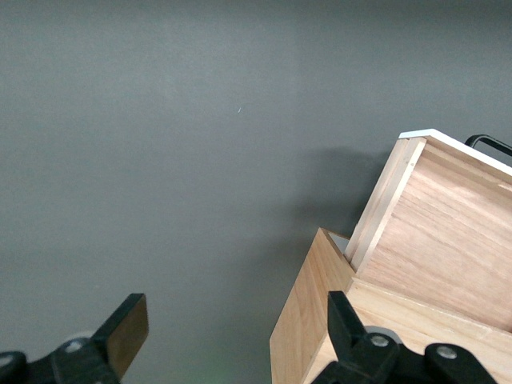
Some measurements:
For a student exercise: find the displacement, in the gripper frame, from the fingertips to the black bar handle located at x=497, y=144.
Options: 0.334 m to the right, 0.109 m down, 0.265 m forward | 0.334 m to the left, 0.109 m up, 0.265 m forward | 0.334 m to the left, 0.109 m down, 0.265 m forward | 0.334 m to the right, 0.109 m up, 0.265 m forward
0.334 m to the right, 0.109 m up, 0.265 m forward
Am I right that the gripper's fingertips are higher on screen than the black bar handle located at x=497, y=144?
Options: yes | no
no
